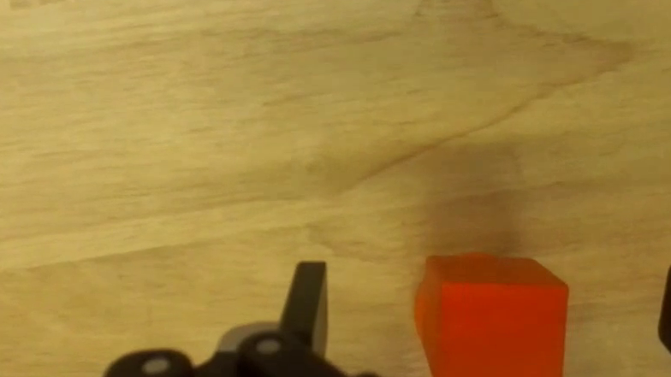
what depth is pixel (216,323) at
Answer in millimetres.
201
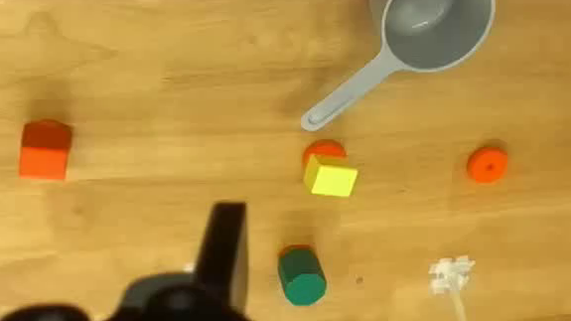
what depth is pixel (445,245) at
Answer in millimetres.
730
